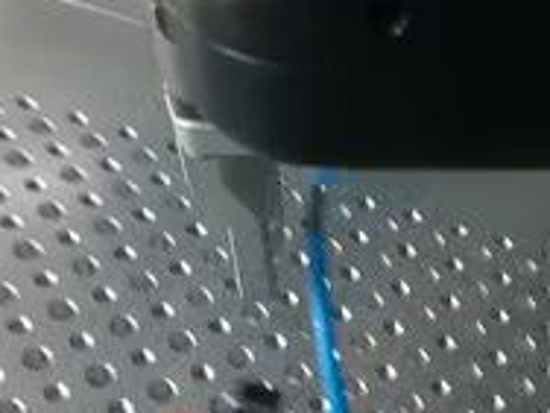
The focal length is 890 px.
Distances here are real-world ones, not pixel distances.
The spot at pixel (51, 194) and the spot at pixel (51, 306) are 5.0 cm apart.
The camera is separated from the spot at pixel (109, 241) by 32.4 cm.
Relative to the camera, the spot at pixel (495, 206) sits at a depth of 37.3 cm.
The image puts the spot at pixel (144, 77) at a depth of 38.8 cm.
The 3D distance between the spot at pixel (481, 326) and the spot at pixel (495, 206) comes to 6.7 cm.
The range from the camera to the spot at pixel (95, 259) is 31.8 cm.
